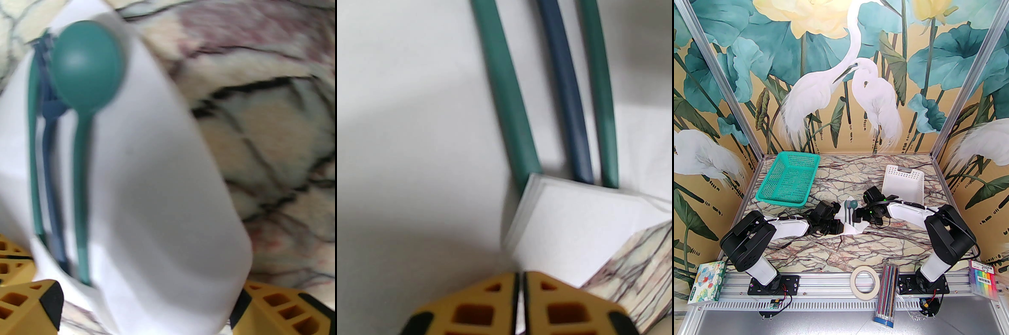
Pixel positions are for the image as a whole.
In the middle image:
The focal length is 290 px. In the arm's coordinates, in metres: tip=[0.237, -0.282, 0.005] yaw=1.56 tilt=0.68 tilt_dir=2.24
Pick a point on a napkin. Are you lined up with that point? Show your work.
Napkin: at (380, 81)
Where the gripper would land if lowered straight down: (507, 271)
Gap right in the picture ~ -0.039 m
Gap up in the picture ~ 0.062 m
Picture right, in the arm's axes = (cos(yaw), sin(yaw)) = (cos(1.56), sin(1.56)) = (0.011, 1.000)
Picture up, in the arm's axes = (-sin(yaw), cos(yaw)) = (-1.000, 0.011)
Move = gap right * picture right + gap up * picture up = -0.039 * (0.011, 1.000) + 0.062 * (-1.000, 0.011) = (-0.062, -0.038) m
New position = tip + move = (0.237, -0.282) + (-0.062, -0.038) = (0.175, -0.320) m
Distance to move = sqrt((-0.062)**2 + (-0.038)**2) = 0.073 m
Lined up (within 0.02 m)? 0.073 >= 0.02, so no
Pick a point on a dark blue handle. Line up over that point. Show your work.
Dark blue handle: at (560, 59)
Where the gripper would land if lowered straight down: (507, 271)
Gap right in the picture ~ 0.013 m
Gap up in the picture ~ 0.071 m
Picture right, in the arm's axes = (cos(yaw), sin(yaw)) = (cos(1.56), sin(1.56)) = (0.011, 1.000)
Picture up, in the arm's axes = (-sin(yaw), cos(yaw)) = (-1.000, 0.011)
Move = gap right * picture right + gap up * picture up = 0.013 * (0.011, 1.000) + 0.071 * (-1.000, 0.011) = (-0.071, 0.014) m
New position = tip + move = (0.237, -0.282) + (-0.071, 0.014) = (0.166, -0.268) m
Distance to move = sqrt((-0.071)**2 + 0.014**2) = 0.072 m
Lined up already (within 0.02 m)? 0.072 >= 0.02, so no
